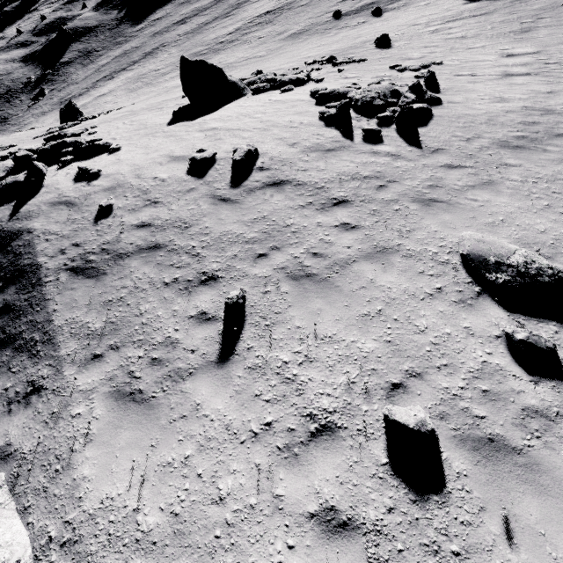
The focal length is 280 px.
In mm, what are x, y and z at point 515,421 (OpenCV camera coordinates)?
(3445, 2070, 4152)

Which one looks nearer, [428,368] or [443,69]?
[428,368]

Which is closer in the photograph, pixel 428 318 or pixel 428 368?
pixel 428 368

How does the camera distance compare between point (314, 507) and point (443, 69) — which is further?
point (443, 69)

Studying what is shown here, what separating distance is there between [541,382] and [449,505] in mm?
2471

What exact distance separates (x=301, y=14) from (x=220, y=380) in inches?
2095

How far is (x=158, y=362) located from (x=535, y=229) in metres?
8.94

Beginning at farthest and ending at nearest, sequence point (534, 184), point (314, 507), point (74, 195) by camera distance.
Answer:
point (74, 195)
point (534, 184)
point (314, 507)

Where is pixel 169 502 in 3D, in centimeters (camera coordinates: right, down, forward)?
(-160, 317, 403)

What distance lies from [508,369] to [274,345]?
156 inches

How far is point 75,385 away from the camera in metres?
5.54

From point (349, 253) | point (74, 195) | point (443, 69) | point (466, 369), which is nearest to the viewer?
point (466, 369)

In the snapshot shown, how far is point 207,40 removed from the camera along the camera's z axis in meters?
50.3

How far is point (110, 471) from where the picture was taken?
442 centimetres

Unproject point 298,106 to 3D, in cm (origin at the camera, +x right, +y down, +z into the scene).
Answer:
(81, -820, 1323)

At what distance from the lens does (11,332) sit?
275 inches

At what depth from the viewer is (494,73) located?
13445 mm

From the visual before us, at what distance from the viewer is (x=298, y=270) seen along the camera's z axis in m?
6.53

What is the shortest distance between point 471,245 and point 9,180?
614 inches

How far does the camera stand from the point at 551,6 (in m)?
18.4

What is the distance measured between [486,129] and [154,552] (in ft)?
45.8

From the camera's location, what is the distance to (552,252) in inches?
242

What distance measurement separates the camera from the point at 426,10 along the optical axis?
2592 centimetres
